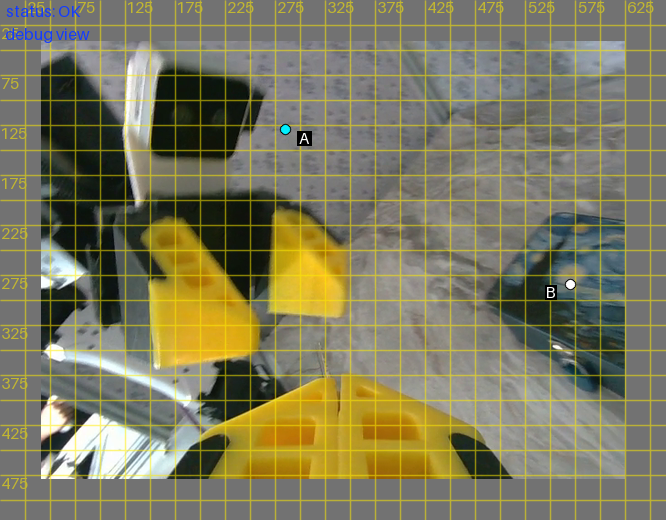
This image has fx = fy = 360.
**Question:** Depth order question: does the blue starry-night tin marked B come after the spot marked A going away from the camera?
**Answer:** no

